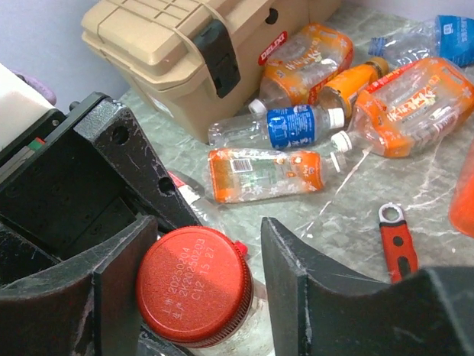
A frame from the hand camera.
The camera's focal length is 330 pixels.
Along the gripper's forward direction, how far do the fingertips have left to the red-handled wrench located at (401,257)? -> 11.4 cm
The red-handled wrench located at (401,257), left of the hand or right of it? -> right
